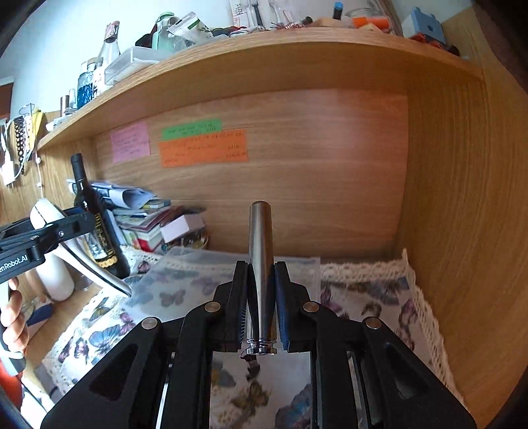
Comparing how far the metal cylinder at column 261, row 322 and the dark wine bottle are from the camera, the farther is the dark wine bottle.
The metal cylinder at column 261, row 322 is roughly 0.014 m across.
